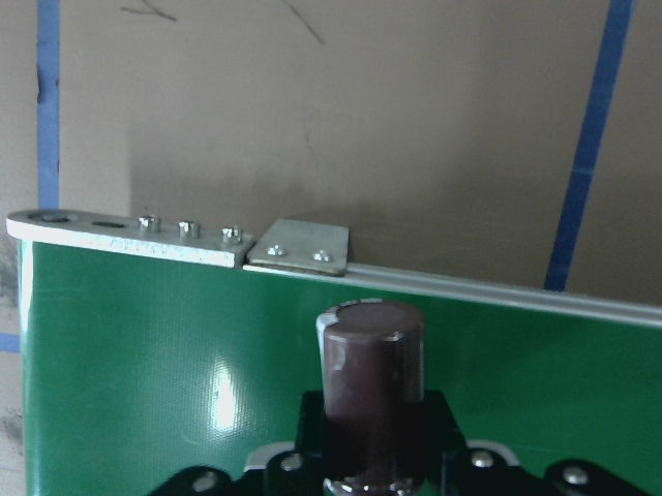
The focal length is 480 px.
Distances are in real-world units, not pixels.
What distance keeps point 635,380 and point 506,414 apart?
0.04m

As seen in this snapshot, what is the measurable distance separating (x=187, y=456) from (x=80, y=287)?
7.2cm

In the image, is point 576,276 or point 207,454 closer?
point 207,454

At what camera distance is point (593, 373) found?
16.2cm

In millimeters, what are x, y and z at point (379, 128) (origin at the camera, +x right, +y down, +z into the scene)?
(19, -53, 213)

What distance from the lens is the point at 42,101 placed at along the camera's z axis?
0.713ft

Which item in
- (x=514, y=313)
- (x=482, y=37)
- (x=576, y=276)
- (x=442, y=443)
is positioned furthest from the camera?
(x=576, y=276)

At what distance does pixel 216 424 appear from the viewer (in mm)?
172

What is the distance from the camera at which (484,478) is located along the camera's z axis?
0.10 meters

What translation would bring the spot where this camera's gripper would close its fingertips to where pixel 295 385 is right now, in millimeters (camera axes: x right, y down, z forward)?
(-26, -10, 7)

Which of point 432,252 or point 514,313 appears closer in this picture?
point 514,313

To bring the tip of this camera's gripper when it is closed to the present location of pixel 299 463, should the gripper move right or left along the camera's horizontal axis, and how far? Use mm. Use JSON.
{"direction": "left", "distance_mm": 20}

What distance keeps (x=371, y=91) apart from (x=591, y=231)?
0.12m

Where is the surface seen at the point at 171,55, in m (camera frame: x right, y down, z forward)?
(-0.072, -0.084, 0.210)

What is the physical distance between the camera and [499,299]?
0.521 ft

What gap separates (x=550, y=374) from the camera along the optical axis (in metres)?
0.16

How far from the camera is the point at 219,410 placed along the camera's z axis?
0.17 m

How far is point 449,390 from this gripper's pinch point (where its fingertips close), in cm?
2.9

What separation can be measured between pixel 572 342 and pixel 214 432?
128mm

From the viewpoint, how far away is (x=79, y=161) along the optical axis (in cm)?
22.3

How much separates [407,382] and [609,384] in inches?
3.15

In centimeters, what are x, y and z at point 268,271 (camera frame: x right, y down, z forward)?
(-2.2, 0.8, 15.8)

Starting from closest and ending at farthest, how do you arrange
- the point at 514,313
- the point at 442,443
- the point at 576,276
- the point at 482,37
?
the point at 442,443, the point at 514,313, the point at 482,37, the point at 576,276

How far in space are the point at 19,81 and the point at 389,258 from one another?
187mm

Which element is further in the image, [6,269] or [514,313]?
[6,269]

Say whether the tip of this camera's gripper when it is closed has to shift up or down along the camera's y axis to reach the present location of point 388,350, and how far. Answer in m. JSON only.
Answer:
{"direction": "up", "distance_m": 0.031}

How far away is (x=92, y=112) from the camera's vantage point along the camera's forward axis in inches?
8.55
